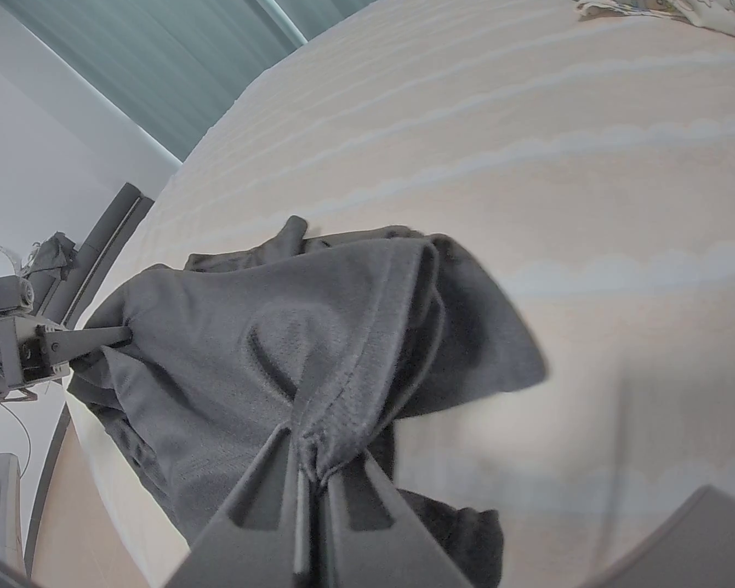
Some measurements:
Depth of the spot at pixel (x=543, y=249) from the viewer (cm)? approximately 11.7cm
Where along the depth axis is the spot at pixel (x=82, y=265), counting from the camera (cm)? approximately 128.5cm
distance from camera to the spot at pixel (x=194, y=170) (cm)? approximately 59.4cm
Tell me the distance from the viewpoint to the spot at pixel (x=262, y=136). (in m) approximately 0.411m
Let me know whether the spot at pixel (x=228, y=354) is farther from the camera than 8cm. yes
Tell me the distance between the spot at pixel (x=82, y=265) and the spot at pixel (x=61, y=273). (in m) approximately 0.162m
